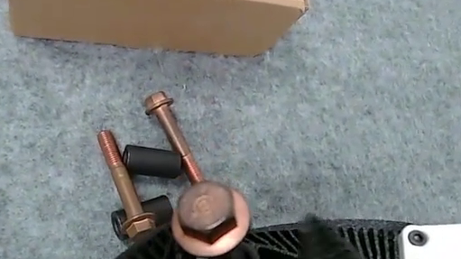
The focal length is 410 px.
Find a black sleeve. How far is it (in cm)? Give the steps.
Pixel: (152, 161)
Endpoints: (123, 158), (181, 165)
Apparent size = √((181 - 123)² + (165 - 158)²) = 58 px
Physical size ≈ 3.6 cm
Distance from the camera = focal length · physical size / apparent size = 410 · 3.6 / 58 = 25.4 cm
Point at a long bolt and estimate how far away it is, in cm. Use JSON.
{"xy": [174, 138], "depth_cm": 26.4}
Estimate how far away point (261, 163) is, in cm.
29.7
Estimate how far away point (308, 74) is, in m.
0.347
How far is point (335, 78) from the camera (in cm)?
35.7
